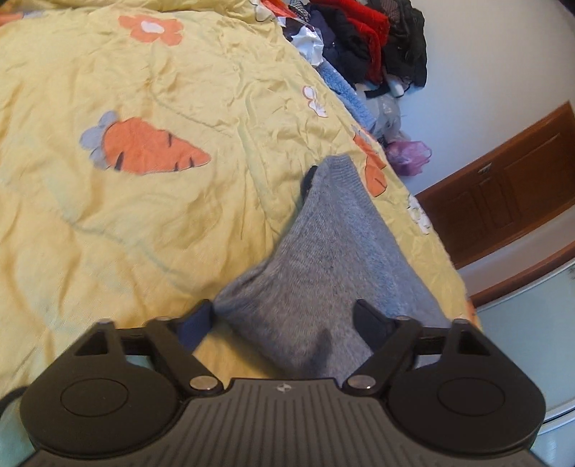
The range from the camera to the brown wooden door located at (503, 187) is 65.8 inches.
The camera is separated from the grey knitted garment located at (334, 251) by 9.1 inches.
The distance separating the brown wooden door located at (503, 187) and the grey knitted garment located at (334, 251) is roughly 93.4 inches.
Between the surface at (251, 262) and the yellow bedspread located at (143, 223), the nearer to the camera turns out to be the yellow bedspread located at (143, 223).
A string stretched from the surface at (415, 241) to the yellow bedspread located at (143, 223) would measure 17.9 inches.
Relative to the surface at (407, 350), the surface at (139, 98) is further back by 3.8 inches.
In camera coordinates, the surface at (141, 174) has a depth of 5.9 inches.
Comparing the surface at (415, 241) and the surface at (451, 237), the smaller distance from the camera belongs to the surface at (415, 241).
